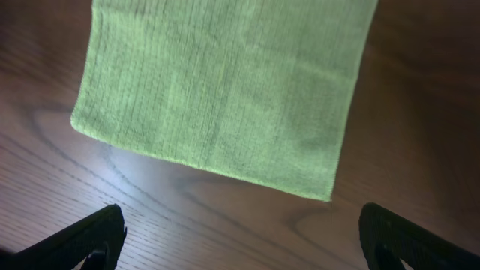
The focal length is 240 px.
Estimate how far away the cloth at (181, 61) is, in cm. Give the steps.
True size ≈ 30.5 cm
Edge pixels: (90, 40), (350, 101)
Apparent size = √((350 − 90)² + (101 − 40)²) = 267 px
Depth = focal length × true size / apparent size = 240 × 30.5 / 267 = 27.4 cm
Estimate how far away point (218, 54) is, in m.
0.275
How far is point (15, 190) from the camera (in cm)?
28.0
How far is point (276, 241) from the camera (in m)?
0.295
